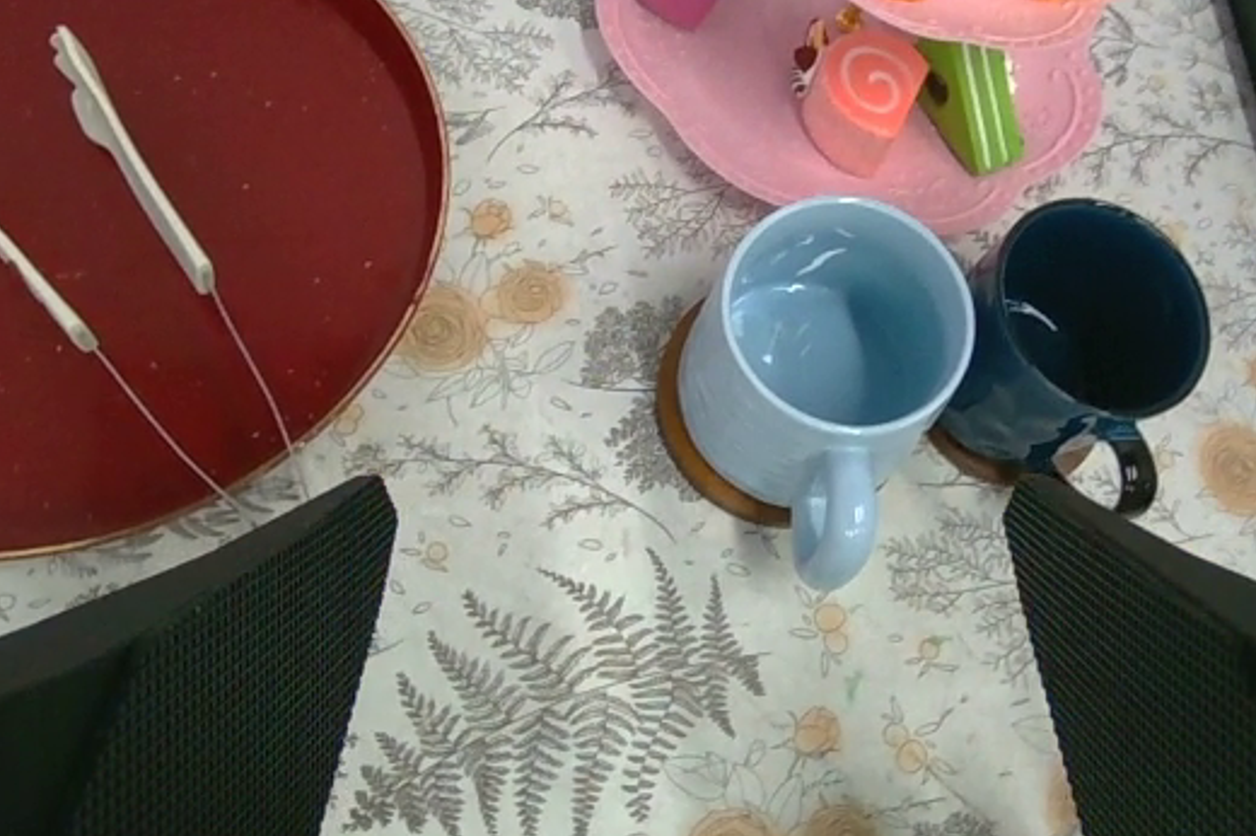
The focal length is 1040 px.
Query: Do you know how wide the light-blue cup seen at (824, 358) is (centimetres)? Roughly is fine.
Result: 9
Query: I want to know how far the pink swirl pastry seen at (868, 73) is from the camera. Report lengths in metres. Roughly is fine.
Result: 0.47
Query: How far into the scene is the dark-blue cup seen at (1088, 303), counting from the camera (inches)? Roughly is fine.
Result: 17
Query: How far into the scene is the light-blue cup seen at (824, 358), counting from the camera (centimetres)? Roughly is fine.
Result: 44
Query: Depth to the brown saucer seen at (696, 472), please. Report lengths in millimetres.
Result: 418
